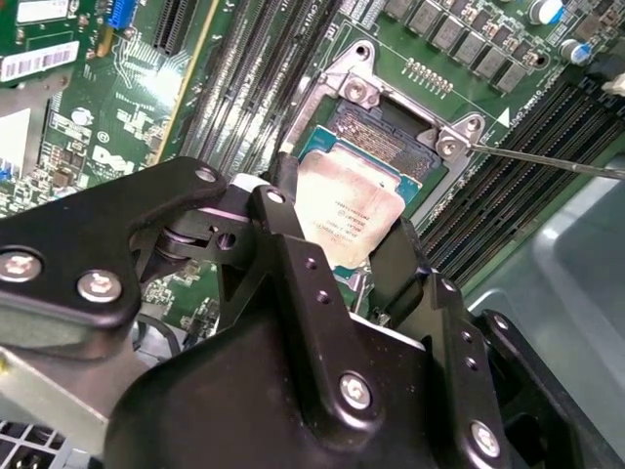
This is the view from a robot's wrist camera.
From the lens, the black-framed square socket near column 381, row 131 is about 166 mm away.
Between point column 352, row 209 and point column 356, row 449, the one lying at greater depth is point column 352, row 209.
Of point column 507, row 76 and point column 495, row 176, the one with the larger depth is point column 495, row 176.
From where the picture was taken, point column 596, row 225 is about 170 mm away.
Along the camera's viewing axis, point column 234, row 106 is 164 mm out.
